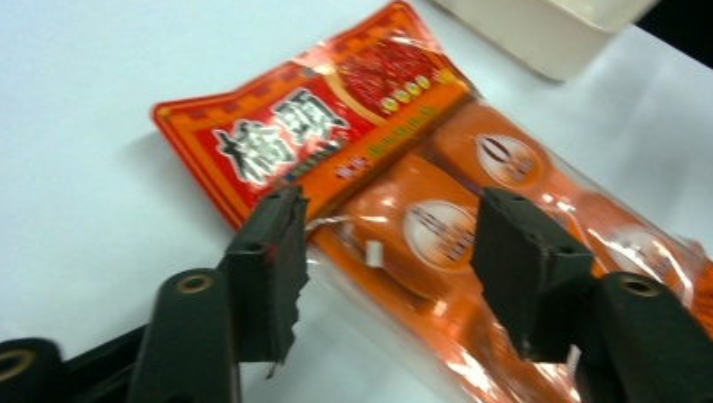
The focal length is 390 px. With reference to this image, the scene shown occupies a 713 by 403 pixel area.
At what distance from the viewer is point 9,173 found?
0.518 feet

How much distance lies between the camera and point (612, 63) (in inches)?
13.65

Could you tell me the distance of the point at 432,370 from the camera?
0.508ft

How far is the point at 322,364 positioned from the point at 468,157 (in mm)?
122

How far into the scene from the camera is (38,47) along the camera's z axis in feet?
0.65

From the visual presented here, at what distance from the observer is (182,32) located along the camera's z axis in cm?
23.0

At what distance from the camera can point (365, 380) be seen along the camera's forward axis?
146 millimetres

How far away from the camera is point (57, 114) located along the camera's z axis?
7.04 inches

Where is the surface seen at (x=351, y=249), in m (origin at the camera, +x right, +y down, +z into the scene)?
(-0.002, 0.021, 0.165)

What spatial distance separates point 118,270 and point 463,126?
0.18 meters

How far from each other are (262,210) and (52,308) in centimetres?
10.3

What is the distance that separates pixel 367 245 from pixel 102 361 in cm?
11.0

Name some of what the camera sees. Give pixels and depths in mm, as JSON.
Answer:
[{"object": "white tray", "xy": [548, 36], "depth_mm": 273}]

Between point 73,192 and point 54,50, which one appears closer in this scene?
point 73,192

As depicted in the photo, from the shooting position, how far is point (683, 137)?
1.000 ft

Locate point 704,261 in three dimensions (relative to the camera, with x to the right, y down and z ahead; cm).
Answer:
(17.5, 3.0, 19.2)

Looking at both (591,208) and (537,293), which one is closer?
(537,293)

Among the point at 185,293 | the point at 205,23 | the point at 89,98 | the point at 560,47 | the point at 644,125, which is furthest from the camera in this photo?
the point at 644,125
